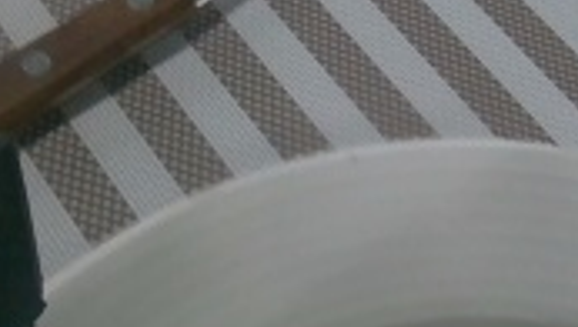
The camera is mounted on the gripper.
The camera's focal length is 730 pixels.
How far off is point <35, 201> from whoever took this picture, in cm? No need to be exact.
16 cm.

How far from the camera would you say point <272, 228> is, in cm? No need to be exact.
12 cm.

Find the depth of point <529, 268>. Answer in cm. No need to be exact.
12 cm.

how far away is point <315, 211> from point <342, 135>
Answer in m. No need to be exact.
0.05 m.

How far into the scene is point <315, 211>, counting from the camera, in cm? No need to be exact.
12 cm.

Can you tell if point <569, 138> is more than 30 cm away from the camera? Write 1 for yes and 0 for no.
0

